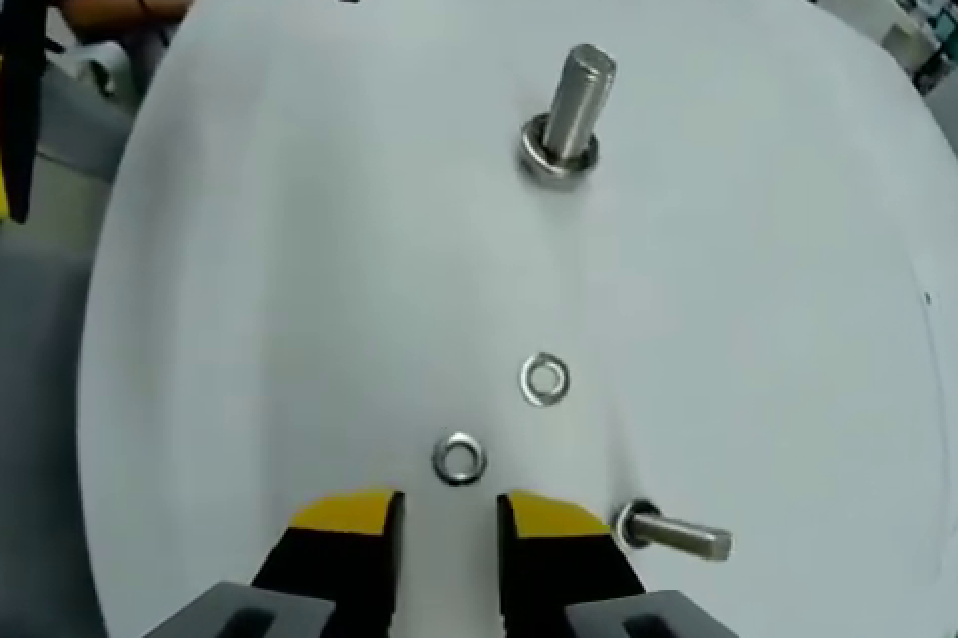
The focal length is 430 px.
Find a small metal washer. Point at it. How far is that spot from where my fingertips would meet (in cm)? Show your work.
Where the fingertips would meet: pixel (444, 506), depth ≈ 12.5 cm
Small metal washer: pixel (459, 439), depth ≈ 14.8 cm
Ahead = object depth - fingertip depth = 14.8 - 12.5 = 2.3 cm
Right of the fingertips ≈ 0.6 cm
Down from the fingertips ≈ -1.6 cm
Distance = √(ahead² + right² + down²) = √(2.3² + 0.6² + (-1.6)²) = 2.9 cm
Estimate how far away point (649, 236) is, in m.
0.174
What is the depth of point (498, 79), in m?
0.206
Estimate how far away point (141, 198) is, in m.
0.187
